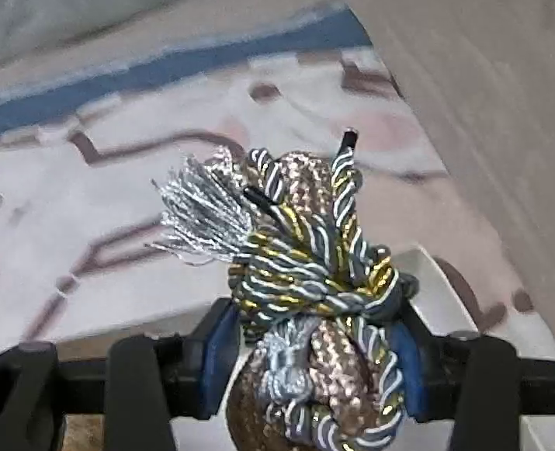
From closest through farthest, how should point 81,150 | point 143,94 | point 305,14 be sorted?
1. point 81,150
2. point 143,94
3. point 305,14

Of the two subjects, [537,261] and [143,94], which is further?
[143,94]

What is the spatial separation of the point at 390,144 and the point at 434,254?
0.365 ft

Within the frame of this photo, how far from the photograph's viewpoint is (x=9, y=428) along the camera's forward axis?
0.066 meters

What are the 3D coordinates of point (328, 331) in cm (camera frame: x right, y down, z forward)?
(1.1, 2.2, 12.1)

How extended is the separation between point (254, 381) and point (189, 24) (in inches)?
21.16

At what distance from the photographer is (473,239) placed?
0.308 meters

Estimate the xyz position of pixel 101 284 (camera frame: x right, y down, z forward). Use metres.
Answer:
(-0.113, 0.039, 0.357)

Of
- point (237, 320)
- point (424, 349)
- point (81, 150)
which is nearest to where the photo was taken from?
point (424, 349)

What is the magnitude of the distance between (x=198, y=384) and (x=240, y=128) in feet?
1.169

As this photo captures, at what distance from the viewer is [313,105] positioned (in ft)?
1.435

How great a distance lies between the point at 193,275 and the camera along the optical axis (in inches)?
13.81

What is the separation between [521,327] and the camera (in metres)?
0.270

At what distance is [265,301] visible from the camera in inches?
4.93

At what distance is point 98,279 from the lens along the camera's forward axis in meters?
0.362

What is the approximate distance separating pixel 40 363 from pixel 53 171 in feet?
1.249

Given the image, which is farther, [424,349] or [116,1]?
[116,1]

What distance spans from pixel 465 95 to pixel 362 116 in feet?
0.351

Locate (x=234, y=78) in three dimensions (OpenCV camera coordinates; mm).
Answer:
(-37, -123, 472)

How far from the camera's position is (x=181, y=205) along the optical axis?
0.472ft

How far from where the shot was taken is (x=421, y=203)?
0.345 metres

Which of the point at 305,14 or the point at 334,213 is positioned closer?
the point at 334,213

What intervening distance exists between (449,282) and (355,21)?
13.14 inches
